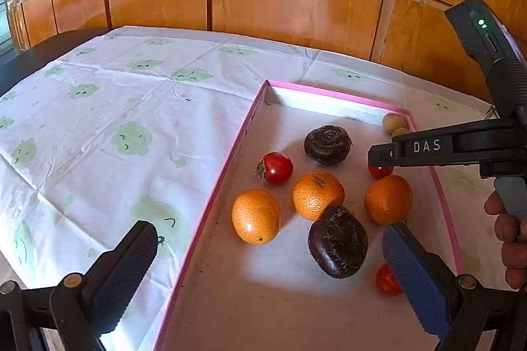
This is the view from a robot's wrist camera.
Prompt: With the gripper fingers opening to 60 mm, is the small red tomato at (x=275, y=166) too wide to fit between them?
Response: Nope

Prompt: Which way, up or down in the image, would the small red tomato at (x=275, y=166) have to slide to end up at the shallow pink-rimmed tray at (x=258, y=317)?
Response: down

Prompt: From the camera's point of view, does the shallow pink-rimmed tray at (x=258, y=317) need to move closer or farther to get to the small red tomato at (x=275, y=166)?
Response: farther

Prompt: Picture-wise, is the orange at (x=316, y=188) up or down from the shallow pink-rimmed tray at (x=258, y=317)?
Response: up

